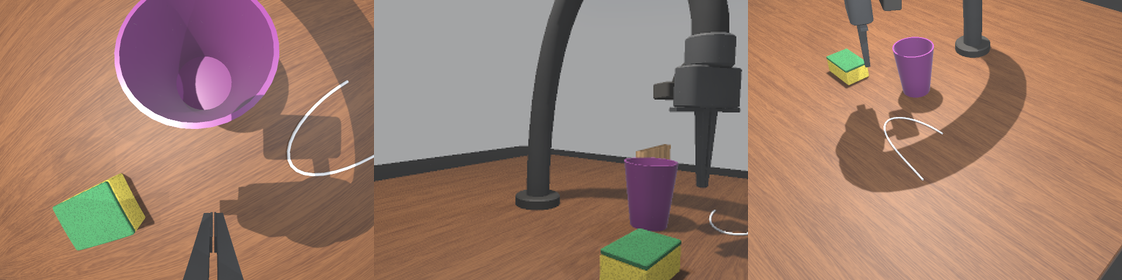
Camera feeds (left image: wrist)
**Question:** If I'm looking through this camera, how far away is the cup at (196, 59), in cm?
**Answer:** It's roughly 19.8 cm from the lens.

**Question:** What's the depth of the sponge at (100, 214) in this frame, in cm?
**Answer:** Somewhere near 18.6 cm.

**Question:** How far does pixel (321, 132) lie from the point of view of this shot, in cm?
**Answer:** I'd say 19.0 cm.

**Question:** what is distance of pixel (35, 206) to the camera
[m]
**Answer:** Close to 0.247 m.

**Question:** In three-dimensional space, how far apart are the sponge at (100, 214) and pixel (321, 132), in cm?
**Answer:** About 24.6 cm apart.

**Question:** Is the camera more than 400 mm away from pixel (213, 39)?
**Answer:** no

